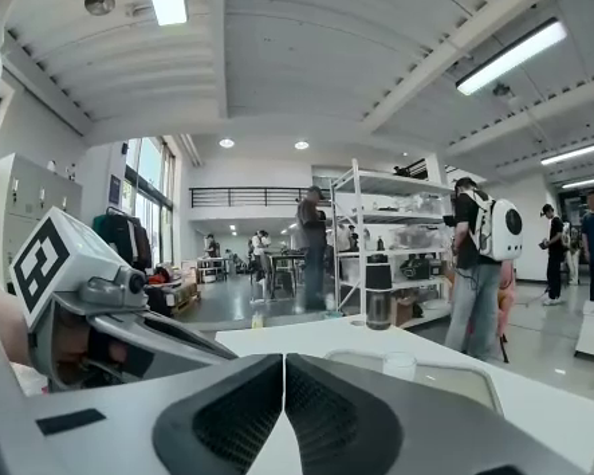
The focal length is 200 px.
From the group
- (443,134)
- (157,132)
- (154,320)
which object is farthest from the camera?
(443,134)

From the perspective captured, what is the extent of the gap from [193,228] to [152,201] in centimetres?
153.6

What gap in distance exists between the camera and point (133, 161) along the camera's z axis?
370.6 cm

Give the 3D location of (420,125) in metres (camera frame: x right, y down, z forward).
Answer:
(1.949, -1.798, 2.781)

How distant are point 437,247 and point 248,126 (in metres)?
2.851

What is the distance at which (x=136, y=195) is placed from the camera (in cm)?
385.0

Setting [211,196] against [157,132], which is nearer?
[157,132]

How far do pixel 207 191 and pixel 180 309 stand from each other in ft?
14.323

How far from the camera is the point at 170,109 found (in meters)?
2.082

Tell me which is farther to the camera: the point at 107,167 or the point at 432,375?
the point at 107,167

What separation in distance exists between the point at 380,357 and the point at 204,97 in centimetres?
291.6

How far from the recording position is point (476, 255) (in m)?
1.295

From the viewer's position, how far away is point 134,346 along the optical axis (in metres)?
0.097

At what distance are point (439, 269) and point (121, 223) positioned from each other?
4545mm

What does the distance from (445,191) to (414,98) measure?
1.315 m

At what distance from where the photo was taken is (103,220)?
2145mm

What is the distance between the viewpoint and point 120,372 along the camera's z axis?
8.9 centimetres

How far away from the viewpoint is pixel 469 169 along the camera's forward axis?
359.1 centimetres

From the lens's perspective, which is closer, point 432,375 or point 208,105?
point 432,375

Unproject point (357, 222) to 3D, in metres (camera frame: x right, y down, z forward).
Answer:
(0.623, -0.164, 2.066)

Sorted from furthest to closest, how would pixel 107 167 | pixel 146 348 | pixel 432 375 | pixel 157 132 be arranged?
pixel 107 167
pixel 157 132
pixel 432 375
pixel 146 348

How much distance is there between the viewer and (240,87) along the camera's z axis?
6.706ft

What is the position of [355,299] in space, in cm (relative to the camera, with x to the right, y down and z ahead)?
(72.9, 75.6, 236.8)
